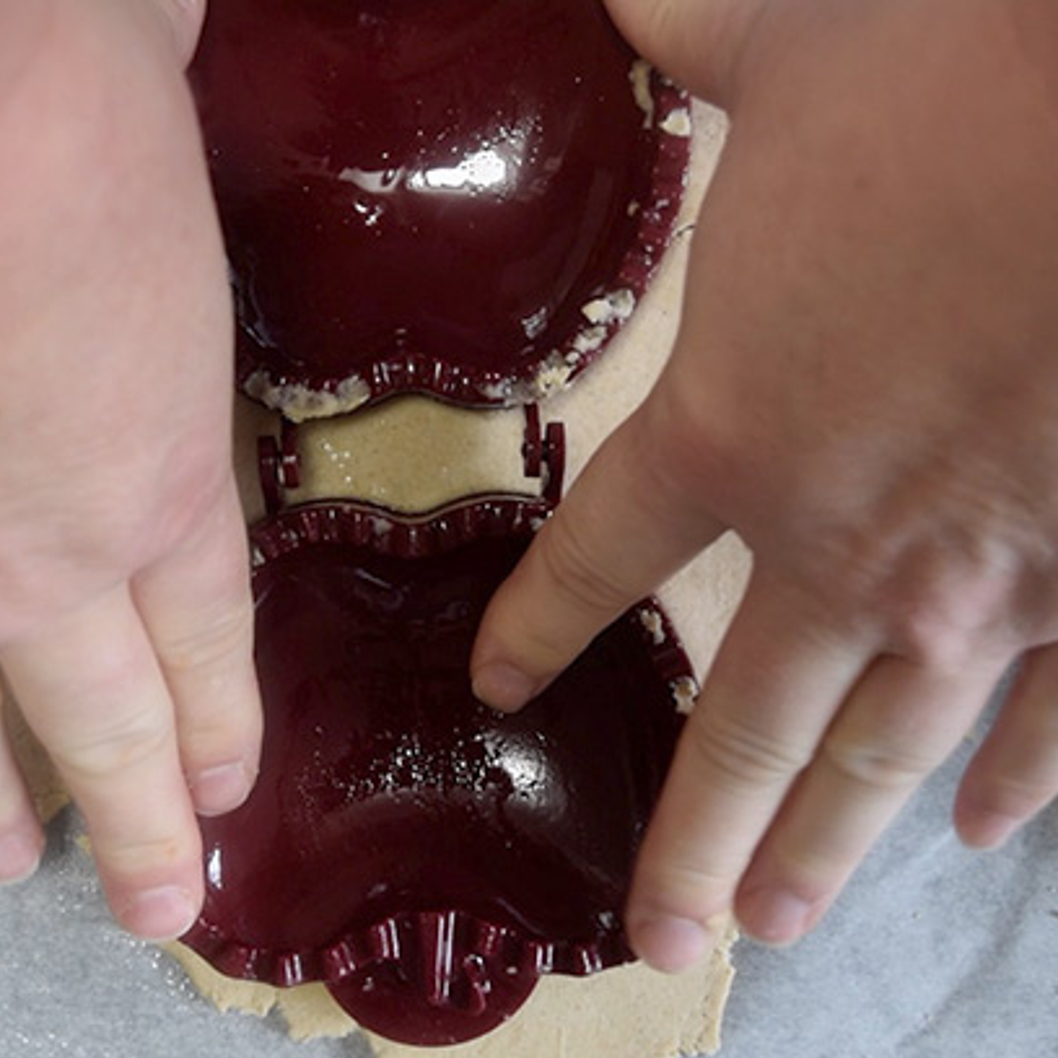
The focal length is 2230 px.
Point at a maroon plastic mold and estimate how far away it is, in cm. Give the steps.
Location: (429, 779)
Endpoints: (423, 1043), (439, 514)
Size in pixels = √((439 - 423)² + (1043 - 514)²) = 529 px
Actual size ≈ 10.0 cm
Depth = focal length × actual size / size in pixels = 2230 × 10.0 / 529 = 42.2 cm
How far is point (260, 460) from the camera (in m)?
0.420
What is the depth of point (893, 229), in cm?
30.8
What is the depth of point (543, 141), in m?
0.420
